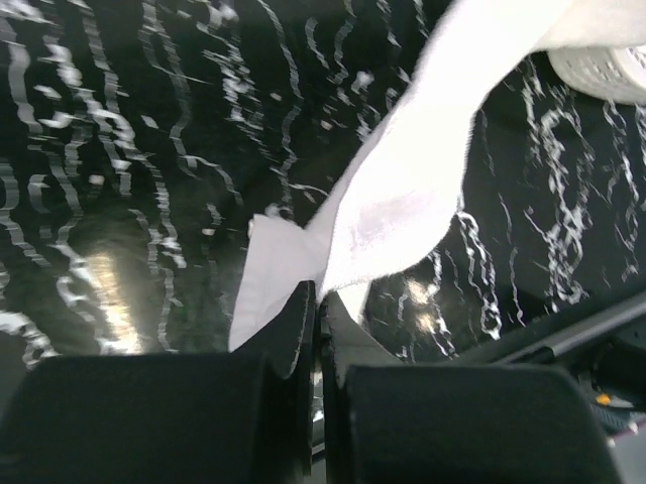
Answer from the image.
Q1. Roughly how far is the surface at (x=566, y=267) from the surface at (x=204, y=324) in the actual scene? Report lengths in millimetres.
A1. roughly 394 mm

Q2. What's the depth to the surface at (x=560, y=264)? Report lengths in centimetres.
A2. roughly 44.0 cm

